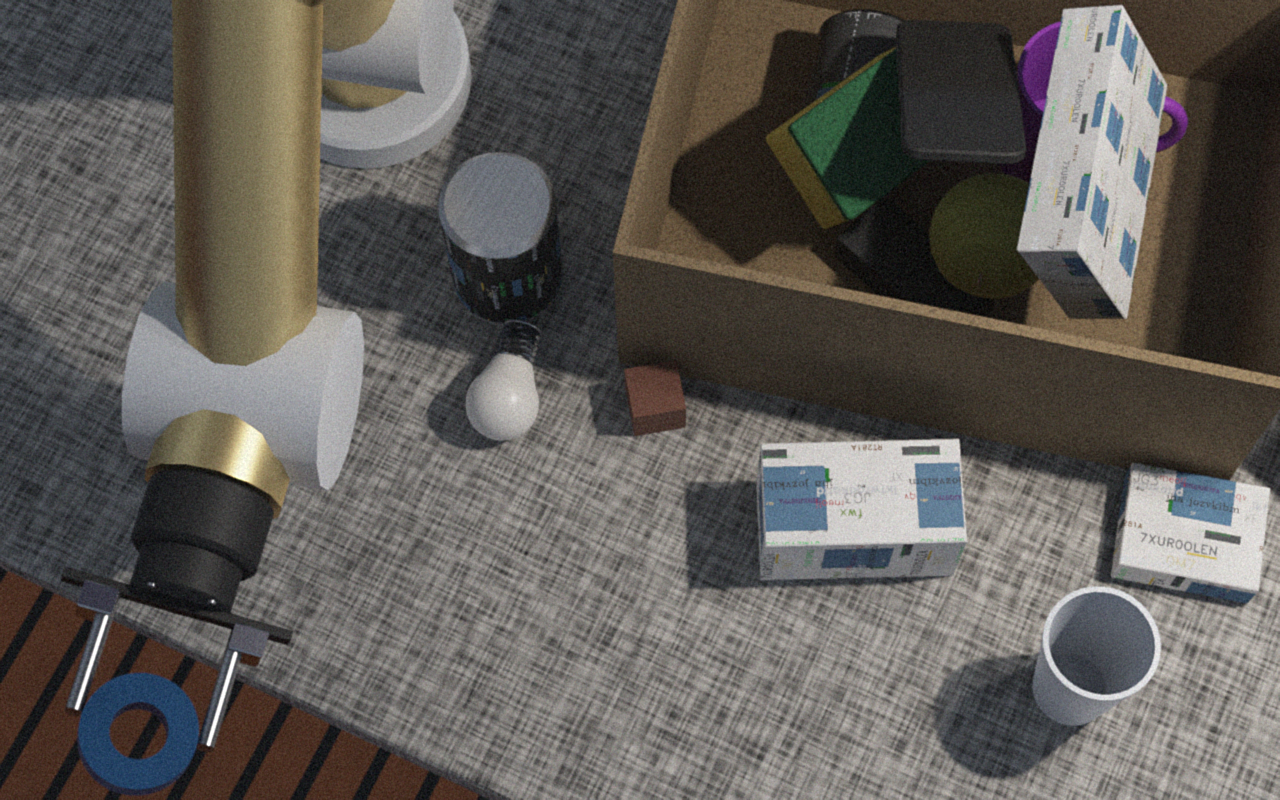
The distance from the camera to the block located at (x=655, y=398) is 142 centimetres.
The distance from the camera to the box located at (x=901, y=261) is 146 centimetres.
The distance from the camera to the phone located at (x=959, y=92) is 136 centimetres.
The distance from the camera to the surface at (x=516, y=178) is 140 centimetres.
